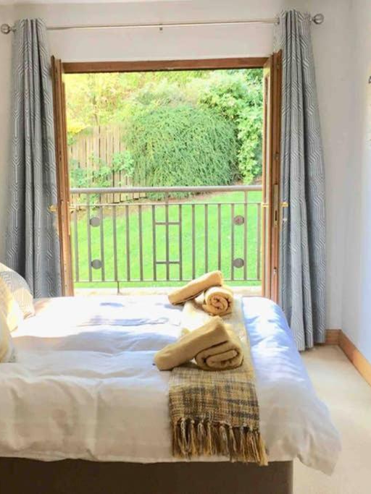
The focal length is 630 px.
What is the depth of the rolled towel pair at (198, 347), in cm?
248.8
